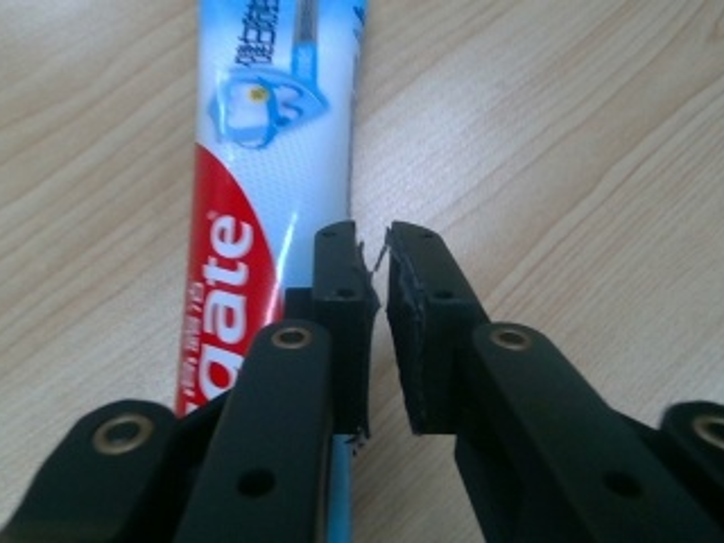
Is the gap between the camera and the point at (x=347, y=62) smaller than 10 in? Reply YES or NO. YES
Between the toothpaste tube located at (x=256, y=193) and the point at (x=589, y=114), what's closest to the camera? The toothpaste tube located at (x=256, y=193)
Need the closer of the point at (x=424, y=238) and the point at (x=315, y=378) to the camera. The point at (x=315, y=378)
Estimate how far the toothpaste tube located at (x=256, y=193) lies from the point at (x=618, y=98) in the physical scene. No need to be exact. 5 in
distance the point at (x=315, y=378) and the point at (x=347, y=62)
No need to be exact. 4 in
For the log: distance between the point at (x=424, y=238) and the point at (x=80, y=109)? No need to be exact. 5 in
